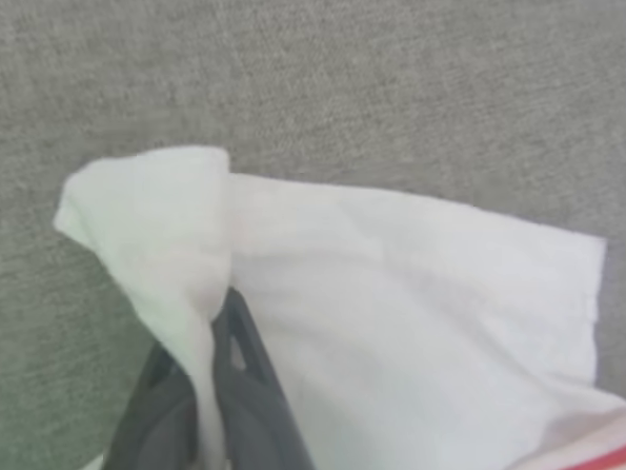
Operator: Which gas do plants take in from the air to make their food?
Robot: carbon dioxide
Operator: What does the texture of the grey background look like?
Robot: It has a fine, slightly speckled weave, like fabric.
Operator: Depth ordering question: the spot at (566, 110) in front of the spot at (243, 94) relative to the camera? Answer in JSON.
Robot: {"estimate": false}
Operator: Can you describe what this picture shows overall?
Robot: A dark gripper at the bottom is holding a bunched-up part of a white cloth. The rest of the cloth spreads to the right over a grey woven surface, and a bit of red shows in the lower right corner. The picture is somewhat blurry.
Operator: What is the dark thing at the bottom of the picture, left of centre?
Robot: a gripper's jaws
